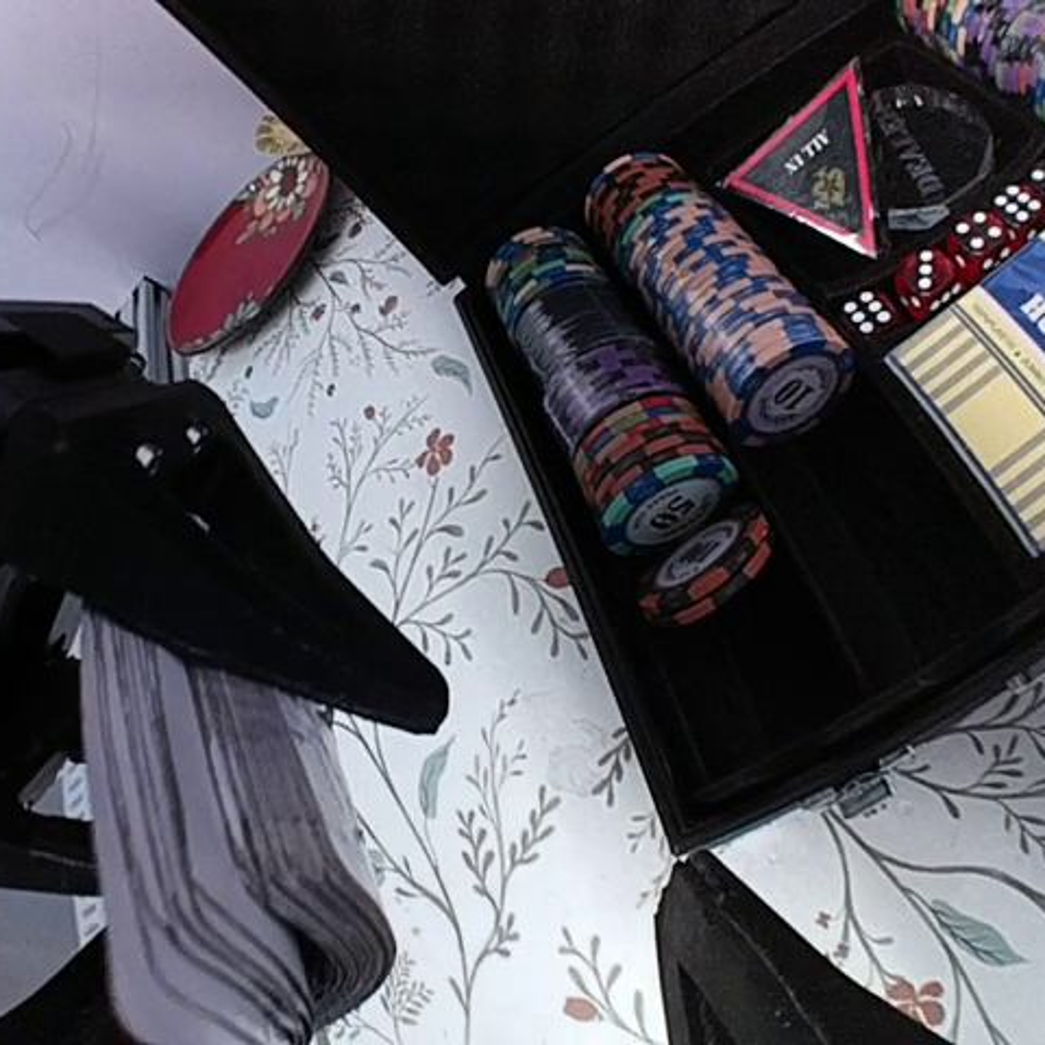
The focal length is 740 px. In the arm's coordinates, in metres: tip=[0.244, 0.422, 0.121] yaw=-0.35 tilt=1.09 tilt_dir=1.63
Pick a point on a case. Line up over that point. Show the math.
Case: at (466, 114)
Where the gripper would land: (439, 898)
Error right in the picture ≈ -0.005 m (measured parallel to the ground, though from here the point appears right of the landing spot)
Error up in the picture ≈ 0.236 m
Picture right, in the arm's axes = (cos(yaw), sin(yaw)) = (cos(-0.35), sin(-0.35)) = (0.939, -0.343)
Picture up, in the arm's axes = (-sin(yaw), cos(yaw)) = (0.343, 0.939)
Move = error right × picture right + error up × picture up = -0.005 × (0.939, -0.343) + 0.236 × (0.343, 0.939) = (0.076, 0.223) m
New position = tip + move = (0.244, 0.422) + (0.076, 0.223) = (0.320, 0.645) m
Length of the move = √(0.076² + 0.223²) = 0.236 m
Lined up already (within 0.02 m)? 0.236 ≥ 0.02, so no
